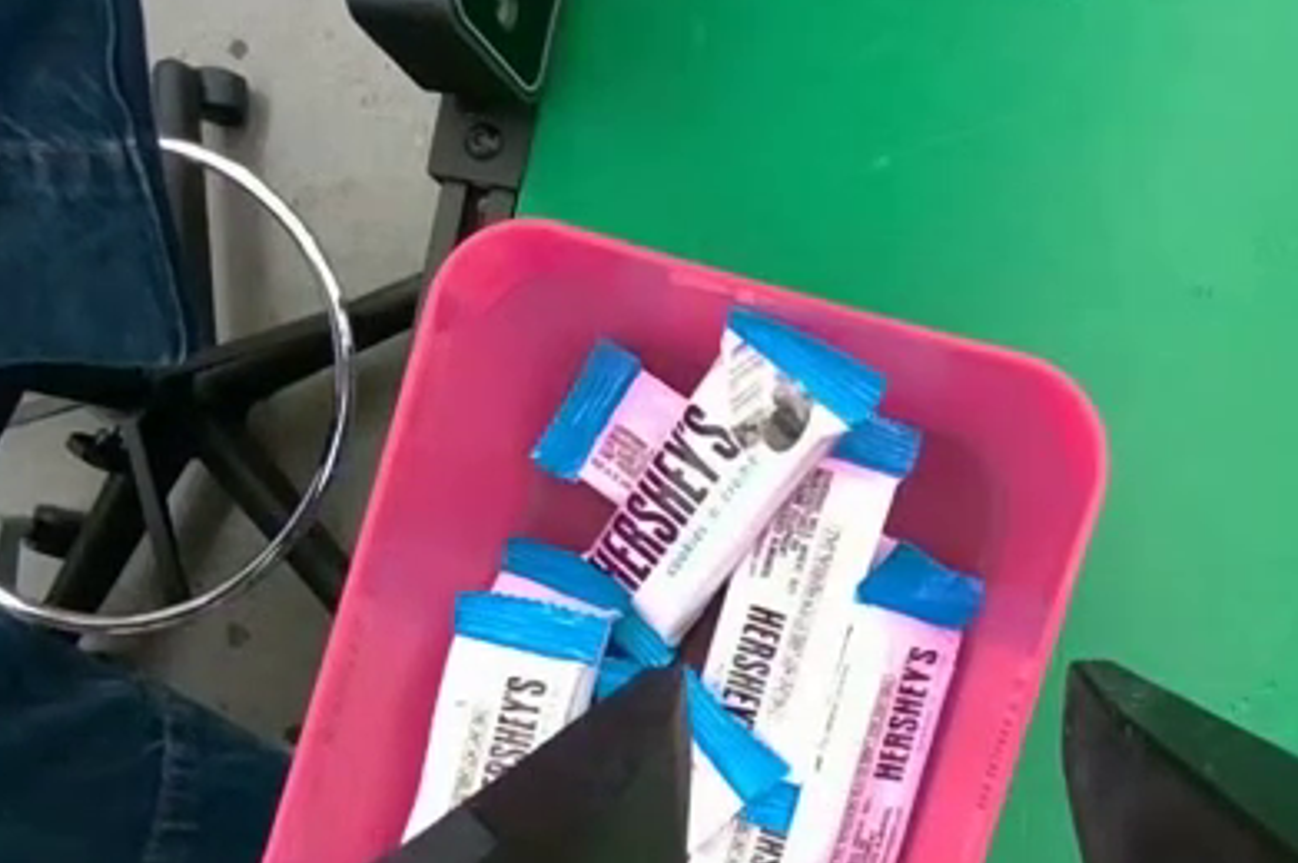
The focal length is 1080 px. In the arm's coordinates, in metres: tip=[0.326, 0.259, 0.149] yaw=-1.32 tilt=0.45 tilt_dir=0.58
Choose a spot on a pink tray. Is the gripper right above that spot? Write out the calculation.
Pink tray: at (1020, 453)
Spot straight below the gripper: (912, 664)
Gap right in the image ≈ 0.023 m
Gap up in the image ≈ 0.045 m
Image right, in the arm's axes = (cos(yaw), sin(yaw)) = (cos(-1.32), sin(-1.32)) = (0.248, -0.969)
Image up, in the arm's axes = (-sin(yaw), cos(yaw)) = (0.969, 0.248)
Move = gap right · image right + gap up · image up = 0.023 · (0.248, -0.969) + 0.045 · (0.969, 0.248) = (0.049, -0.011) m
Goal = tip + move = (0.326, 0.259) + (0.049, -0.011) = (0.375, 0.248) m
Distance to move = √(0.049² + (-0.011)²) = 0.050 m
Lined up (within 0.02 m)? 0.050 ≥ 0.02, so no
